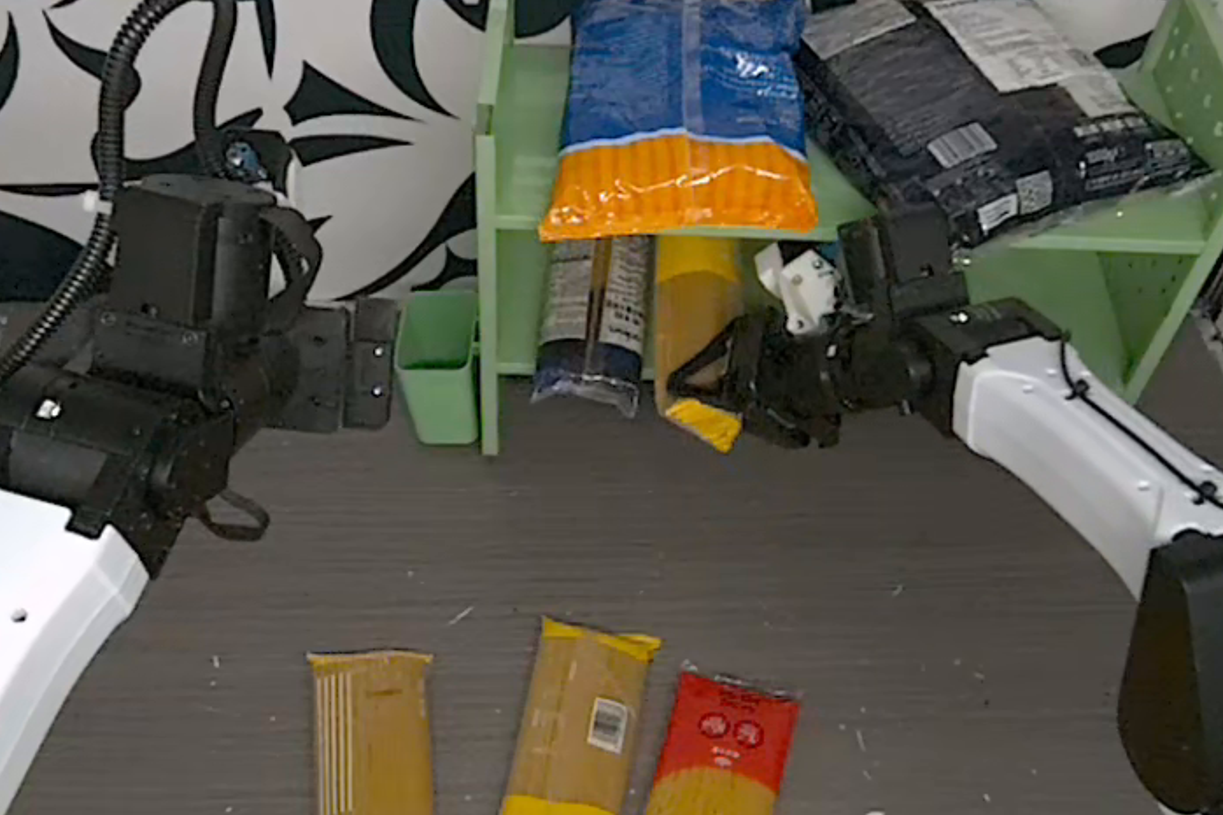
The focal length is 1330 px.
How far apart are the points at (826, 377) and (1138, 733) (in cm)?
31.2
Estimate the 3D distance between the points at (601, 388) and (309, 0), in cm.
38.4
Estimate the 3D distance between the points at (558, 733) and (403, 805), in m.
0.12
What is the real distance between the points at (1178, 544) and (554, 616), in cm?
52.4
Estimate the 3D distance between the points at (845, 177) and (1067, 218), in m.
0.15
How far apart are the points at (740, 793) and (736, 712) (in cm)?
5.9
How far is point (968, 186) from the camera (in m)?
0.85
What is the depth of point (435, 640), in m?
1.00
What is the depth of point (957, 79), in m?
0.91
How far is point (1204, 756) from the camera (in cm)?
56.7
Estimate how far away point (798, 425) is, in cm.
89.7
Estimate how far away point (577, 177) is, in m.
0.88
